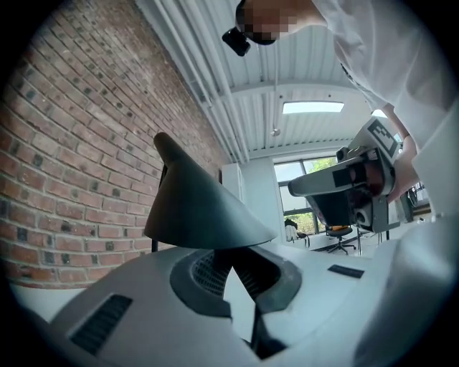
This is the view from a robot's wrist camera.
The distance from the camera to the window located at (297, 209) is 2.628 m.
